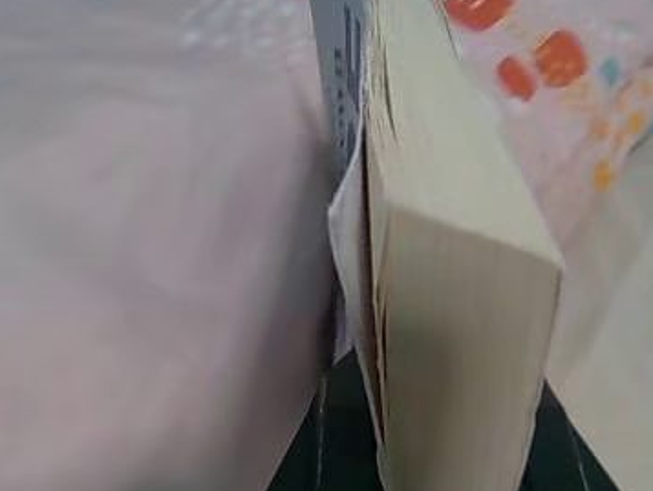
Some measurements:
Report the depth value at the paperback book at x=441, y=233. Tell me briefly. The estimated depth of the paperback book at x=441, y=233 from the camera is 6.3 centimeters.
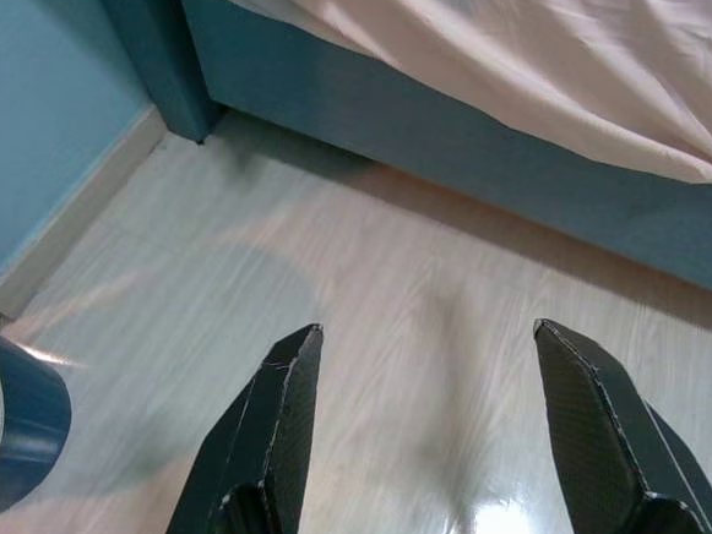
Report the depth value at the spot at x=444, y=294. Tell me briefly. The estimated depth of the spot at x=444, y=294 from the camera is 75.0 centimeters.
